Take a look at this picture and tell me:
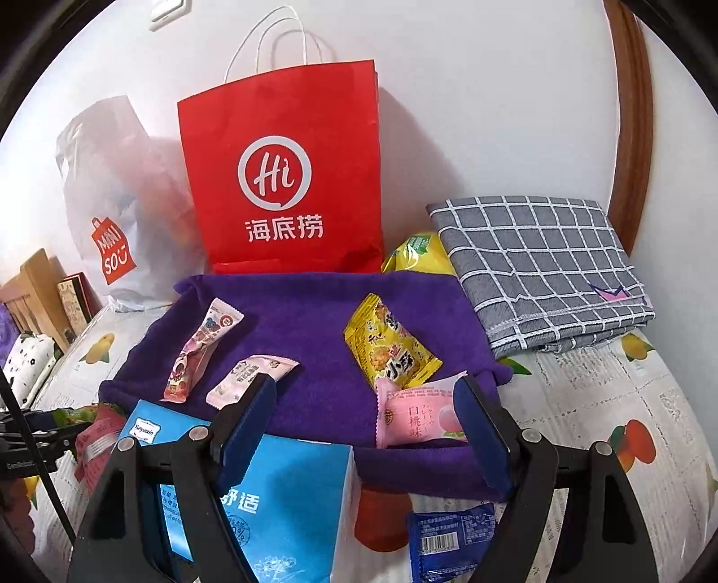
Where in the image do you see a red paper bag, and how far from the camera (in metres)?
(283,178), 0.262 metres

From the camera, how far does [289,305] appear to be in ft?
1.04

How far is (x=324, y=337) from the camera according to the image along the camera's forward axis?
0.902 ft

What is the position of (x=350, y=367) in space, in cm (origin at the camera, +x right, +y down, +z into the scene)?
(-1.2, 5.5, 24.1)

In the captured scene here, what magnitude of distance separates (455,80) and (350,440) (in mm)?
443

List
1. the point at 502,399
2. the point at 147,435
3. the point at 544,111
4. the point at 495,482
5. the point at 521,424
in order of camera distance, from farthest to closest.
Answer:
1. the point at 544,111
2. the point at 502,399
3. the point at 521,424
4. the point at 147,435
5. the point at 495,482

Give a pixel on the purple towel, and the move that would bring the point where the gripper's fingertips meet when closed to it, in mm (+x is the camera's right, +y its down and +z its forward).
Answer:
(313, 332), offset (-53, -9, 154)

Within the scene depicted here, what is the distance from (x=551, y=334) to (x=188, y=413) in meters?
0.34

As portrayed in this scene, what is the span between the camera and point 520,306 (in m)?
0.25

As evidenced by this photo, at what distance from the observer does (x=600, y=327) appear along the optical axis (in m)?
0.23

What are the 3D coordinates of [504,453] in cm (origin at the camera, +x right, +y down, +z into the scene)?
(4.0, 4.2, 6.4)

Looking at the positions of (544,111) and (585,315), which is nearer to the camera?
(585,315)

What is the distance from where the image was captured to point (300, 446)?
0.412 ft

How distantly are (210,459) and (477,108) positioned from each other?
0.45 metres

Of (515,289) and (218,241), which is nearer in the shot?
(515,289)

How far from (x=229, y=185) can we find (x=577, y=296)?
0.43m

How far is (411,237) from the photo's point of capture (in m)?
0.35

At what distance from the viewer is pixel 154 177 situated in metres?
0.26

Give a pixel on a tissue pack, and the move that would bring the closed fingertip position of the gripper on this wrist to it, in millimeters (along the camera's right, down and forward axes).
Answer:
(286,488), offset (-37, 49, -25)

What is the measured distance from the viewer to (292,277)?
31.6 cm

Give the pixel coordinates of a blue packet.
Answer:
(448, 537)
